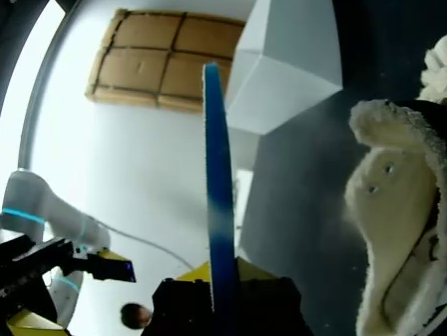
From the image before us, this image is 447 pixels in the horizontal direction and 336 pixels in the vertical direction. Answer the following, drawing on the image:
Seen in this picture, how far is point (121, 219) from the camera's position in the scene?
142.2 cm

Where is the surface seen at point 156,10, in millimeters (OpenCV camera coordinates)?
(-536, -1261, 1281)

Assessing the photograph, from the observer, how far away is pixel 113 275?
143 mm

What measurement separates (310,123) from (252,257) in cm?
37.3

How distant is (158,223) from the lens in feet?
4.785

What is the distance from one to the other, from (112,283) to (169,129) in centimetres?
126.5

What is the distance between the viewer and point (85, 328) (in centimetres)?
124.6

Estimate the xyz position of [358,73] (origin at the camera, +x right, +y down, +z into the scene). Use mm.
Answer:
(197, -144, 244)

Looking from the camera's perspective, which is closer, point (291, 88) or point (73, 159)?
point (291, 88)

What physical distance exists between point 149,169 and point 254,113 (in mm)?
1132

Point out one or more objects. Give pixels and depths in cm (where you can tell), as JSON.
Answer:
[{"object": "insole", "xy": [219, 227], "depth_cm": 7.3}, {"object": "white shoe", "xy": [427, 197]}]

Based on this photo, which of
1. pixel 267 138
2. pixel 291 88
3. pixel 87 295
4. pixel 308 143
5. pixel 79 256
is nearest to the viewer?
pixel 79 256

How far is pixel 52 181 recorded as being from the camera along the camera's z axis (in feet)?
4.393

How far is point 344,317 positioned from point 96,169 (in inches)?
64.76

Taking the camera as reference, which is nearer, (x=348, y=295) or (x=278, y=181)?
(x=348, y=295)

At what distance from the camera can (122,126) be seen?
4.622 feet

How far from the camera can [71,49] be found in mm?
1317

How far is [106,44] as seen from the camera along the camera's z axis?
1.246 meters
